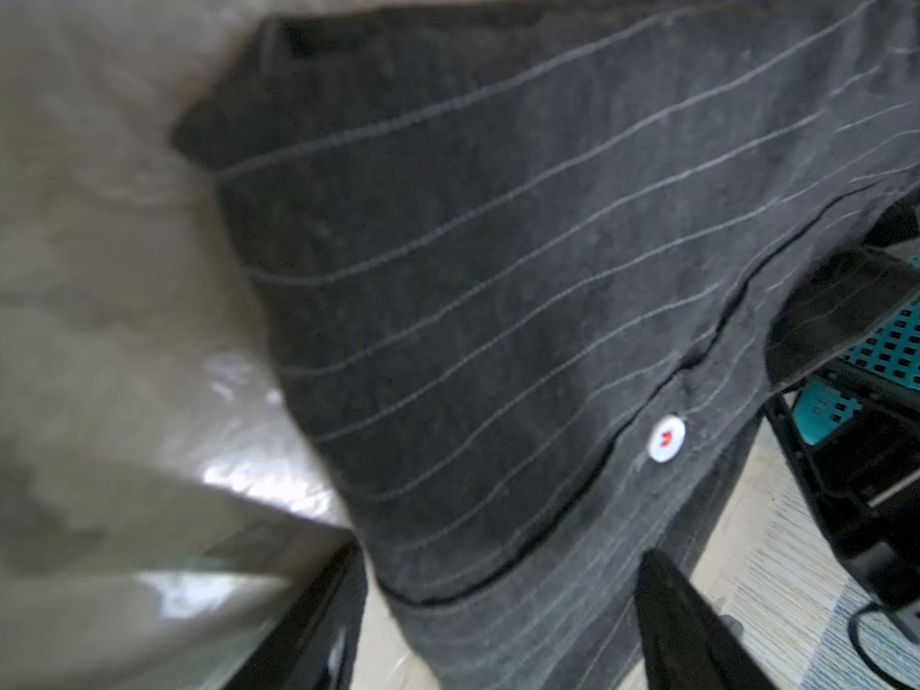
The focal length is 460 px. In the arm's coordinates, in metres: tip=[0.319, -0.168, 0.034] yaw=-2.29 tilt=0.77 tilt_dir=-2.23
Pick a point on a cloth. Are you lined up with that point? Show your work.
Cloth: at (541, 198)
Spot straight below the gripper: (475, 558)
Error right in the picture ≈ 0.009 m
Error up in the picture ≈ 0.072 m
Picture right, in the arm's axes = (cos(yaw), sin(yaw)) = (cos(-2.29), sin(-2.29)) = (-0.659, -0.752)
Picture up, in the arm's axes = (-sin(yaw), cos(yaw)) = (0.752, -0.659)
Move = error right × picture right + error up × picture up = 0.009 × (-0.659, -0.752) + 0.072 × (0.752, -0.659) = (0.048, -0.054) m
New position = tip + move = (0.319, -0.168) + (0.048, -0.054) = (0.367, -0.222) m
Length of the move = √(0.048² + (-0.054)²) = 0.072 m
Lined up (within 0.02 m)? 0.072 ≥ 0.02, so no
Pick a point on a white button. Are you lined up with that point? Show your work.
White button: at (668, 433)
Spot straight below the gripper: (475, 558)
Error right in the picture ≈ 0.072 m
Error up in the picture ≈ -0.003 m
Picture right, in the arm's axes = (cos(yaw), sin(yaw)) = (cos(-2.29), sin(-2.29)) = (-0.659, -0.752)
Picture up, in the arm's axes = (-sin(yaw), cos(yaw)) = (0.752, -0.659)
Move = error right × picture right + error up × picture up = 0.072 × (-0.659, -0.752) + (-0.003) × (0.752, -0.659) = (-0.050, -0.052) m
New position = tip + move = (0.319, -0.168) + (-0.050, -0.052) = (0.269, -0.220) m
Length of the move = √((-0.050)² + (-0.052)²) = 0.072 m
Lined up (within 0.02 m)? 0.072 ≥ 0.02, so no
